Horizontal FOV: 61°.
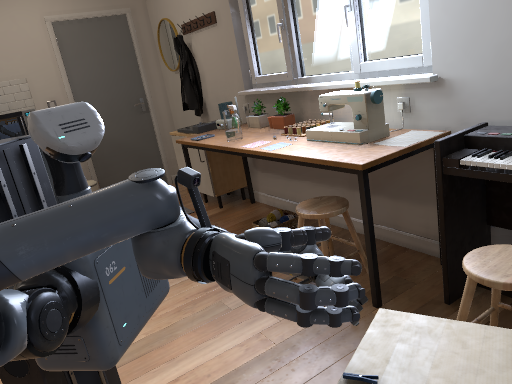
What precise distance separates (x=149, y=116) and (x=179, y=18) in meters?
1.250

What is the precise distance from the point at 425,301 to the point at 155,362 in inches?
52.40

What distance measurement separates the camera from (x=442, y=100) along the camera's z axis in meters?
2.205

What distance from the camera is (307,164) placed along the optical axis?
2.271 m

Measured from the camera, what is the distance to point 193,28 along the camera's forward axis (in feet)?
13.527

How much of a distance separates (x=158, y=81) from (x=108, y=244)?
493.4cm

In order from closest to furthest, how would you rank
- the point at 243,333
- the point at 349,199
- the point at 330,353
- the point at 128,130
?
the point at 330,353 < the point at 243,333 < the point at 349,199 < the point at 128,130

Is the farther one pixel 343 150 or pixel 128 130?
pixel 128 130

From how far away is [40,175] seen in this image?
90.9cm

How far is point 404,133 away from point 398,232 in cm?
69.5

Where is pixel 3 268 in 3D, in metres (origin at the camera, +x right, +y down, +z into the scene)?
(-0.240, 0.073, 0.415)

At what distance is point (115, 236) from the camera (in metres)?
0.479

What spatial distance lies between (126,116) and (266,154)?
2987mm

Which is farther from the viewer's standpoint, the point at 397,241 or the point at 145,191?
the point at 397,241

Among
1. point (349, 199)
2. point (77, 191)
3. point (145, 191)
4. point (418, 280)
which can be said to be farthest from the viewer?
point (349, 199)

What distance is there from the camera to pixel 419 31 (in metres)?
4.152

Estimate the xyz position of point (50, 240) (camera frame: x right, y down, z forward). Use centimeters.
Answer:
(-20.7, 4.9, 43.9)

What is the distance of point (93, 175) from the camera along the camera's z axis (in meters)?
4.871

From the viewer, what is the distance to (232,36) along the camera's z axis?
143.30 inches

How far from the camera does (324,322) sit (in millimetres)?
407

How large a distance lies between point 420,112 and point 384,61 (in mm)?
394

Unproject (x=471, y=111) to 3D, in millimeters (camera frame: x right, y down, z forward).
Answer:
(1035, -387, 2095)

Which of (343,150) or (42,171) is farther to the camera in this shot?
(343,150)
